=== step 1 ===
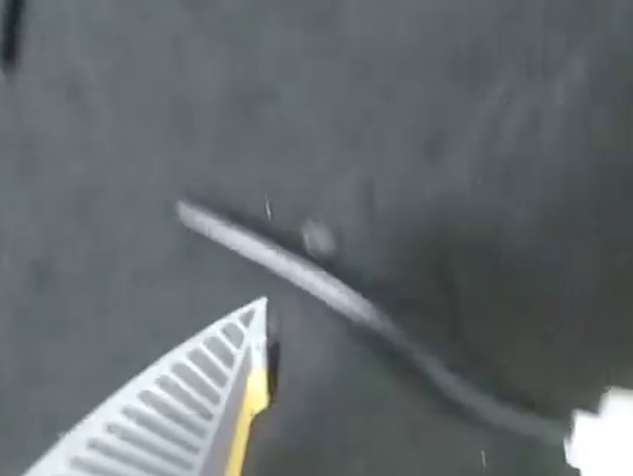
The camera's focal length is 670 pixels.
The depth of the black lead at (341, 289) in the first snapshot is 0.181m.
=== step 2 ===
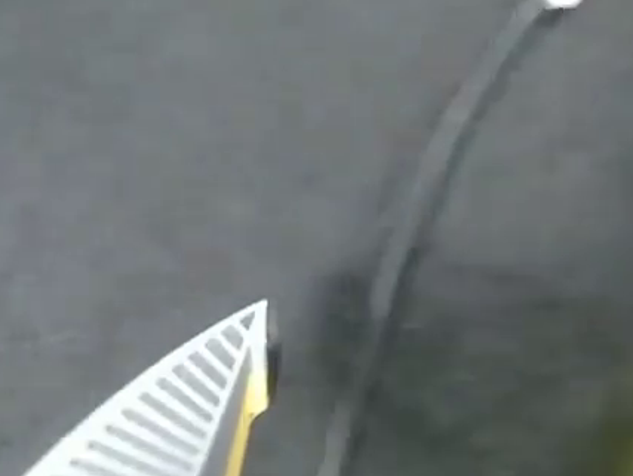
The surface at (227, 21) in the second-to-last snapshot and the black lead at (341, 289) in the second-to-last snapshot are 0.075m apart.
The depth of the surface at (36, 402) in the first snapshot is 0.184m.
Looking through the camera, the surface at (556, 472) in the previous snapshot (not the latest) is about 0.197m away.
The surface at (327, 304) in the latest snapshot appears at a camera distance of 0.132m.
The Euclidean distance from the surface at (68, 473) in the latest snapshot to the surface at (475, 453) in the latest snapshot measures 0.082m.
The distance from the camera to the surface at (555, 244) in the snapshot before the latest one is 0.182m.
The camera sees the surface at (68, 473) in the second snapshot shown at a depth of 0.086m.
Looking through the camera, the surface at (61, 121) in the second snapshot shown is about 0.136m away.
